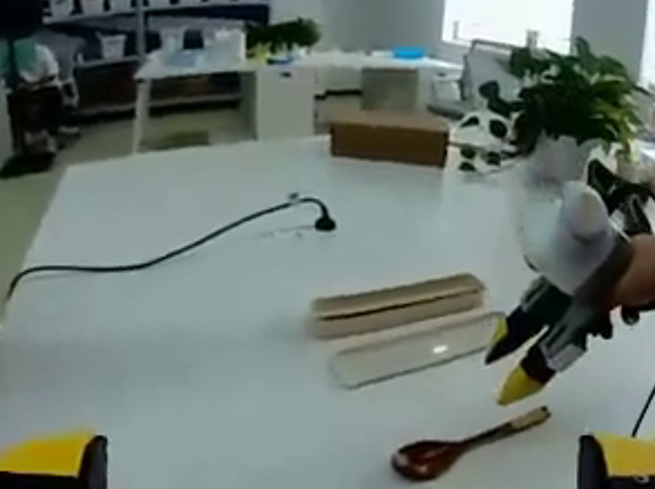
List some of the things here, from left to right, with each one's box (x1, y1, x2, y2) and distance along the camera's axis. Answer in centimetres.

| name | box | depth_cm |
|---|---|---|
| brown cardboard box | [331, 112, 449, 167] | 115.8 |
| brown wooden spoon | [391, 406, 550, 482] | 38.0 |
| green potted plant | [478, 38, 642, 181] | 104.4 |

